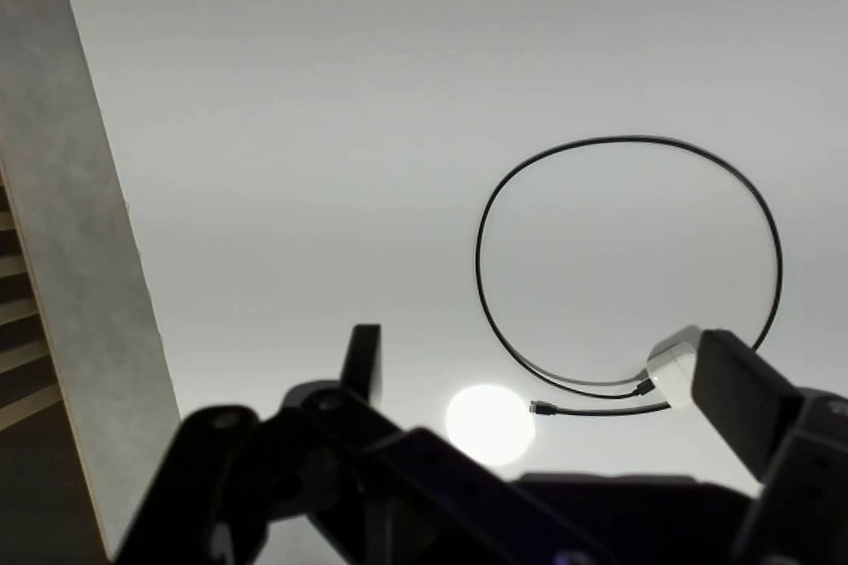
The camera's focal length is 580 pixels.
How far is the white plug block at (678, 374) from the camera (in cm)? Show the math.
Actual size ≈ 5.0 cm
Edges: (666, 350), (691, 399)
Size in the image = √((691 - 666)² + (399 - 350)²) = 55 px
Distance = focal length × actual size / size in the image = 580 × 5.0 / 55 = 52.7 cm
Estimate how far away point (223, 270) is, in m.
0.630
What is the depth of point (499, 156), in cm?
53.0
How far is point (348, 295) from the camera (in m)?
0.603
